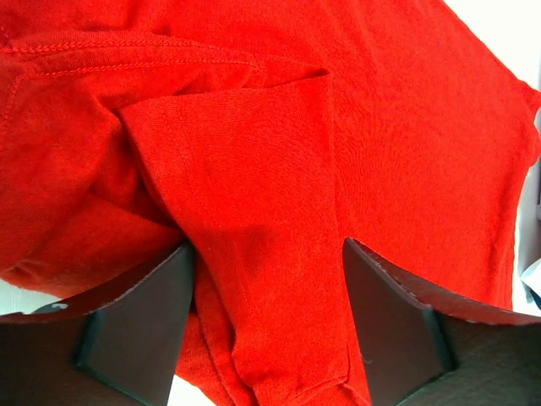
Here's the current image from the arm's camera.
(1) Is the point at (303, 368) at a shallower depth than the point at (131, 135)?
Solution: No.
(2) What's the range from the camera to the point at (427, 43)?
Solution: 28.6 cm.
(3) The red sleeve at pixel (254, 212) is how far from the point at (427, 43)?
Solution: 23.4 cm.
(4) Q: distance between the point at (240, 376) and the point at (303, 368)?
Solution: 4.3 cm.
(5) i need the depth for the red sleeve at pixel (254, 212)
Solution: 17.5 cm.
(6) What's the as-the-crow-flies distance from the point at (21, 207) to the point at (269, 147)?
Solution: 11.3 cm.
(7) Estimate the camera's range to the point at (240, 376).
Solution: 16.8 cm.
